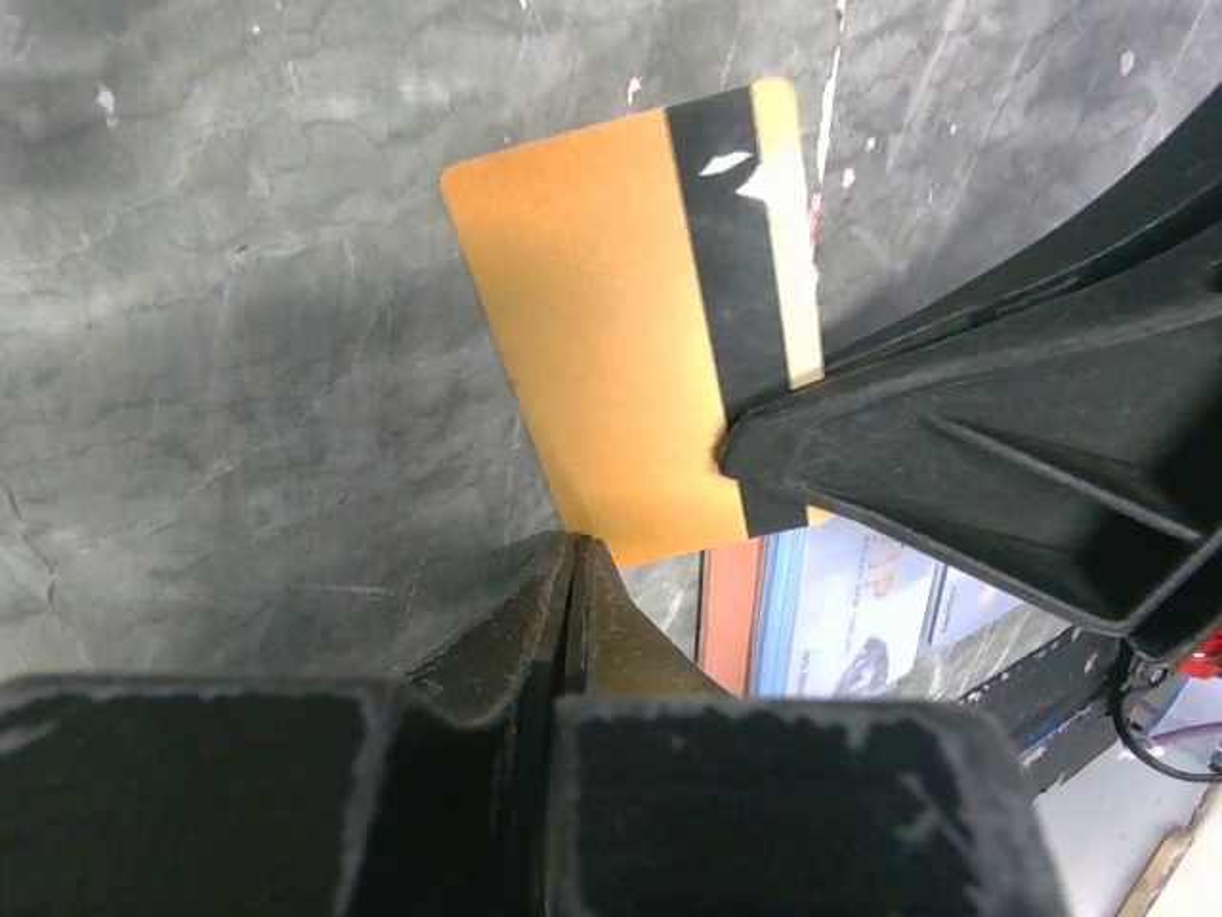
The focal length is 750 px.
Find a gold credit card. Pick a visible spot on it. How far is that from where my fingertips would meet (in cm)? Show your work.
Where the fingertips would meet: at (615, 558), depth ≈ 14.9 cm
Gold credit card: at (638, 247), depth ≈ 11.7 cm
Ahead = object depth - fingertip depth = 11.7 - 14.9 = -3.2 cm
Right of the fingertips ≈ 0.3 cm
Down from the fingertips ≈ -5.3 cm
Distance = sqrt(ahead^2 + right^2 + down^2) = sqrt((-3.2)^2 + 0.3^2 + (-5.3)^2) = 6.2 cm
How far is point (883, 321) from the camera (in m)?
0.184
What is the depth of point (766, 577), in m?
0.181
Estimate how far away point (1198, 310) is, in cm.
10.8
